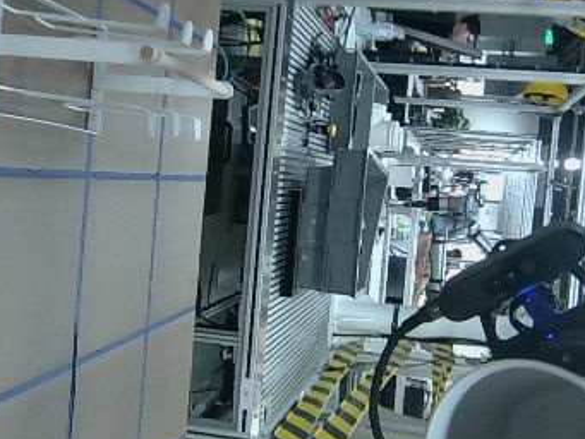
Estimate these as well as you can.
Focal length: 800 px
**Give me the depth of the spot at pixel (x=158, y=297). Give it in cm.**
About 123.9 centimeters

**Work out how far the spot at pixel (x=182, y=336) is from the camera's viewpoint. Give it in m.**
About 1.369 meters

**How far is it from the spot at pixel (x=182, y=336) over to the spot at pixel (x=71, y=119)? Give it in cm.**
About 55.3 centimeters

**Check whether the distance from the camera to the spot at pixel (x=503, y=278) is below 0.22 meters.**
No

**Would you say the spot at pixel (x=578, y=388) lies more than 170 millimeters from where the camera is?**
Yes

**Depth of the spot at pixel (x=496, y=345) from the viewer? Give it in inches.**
About 17.6 inches

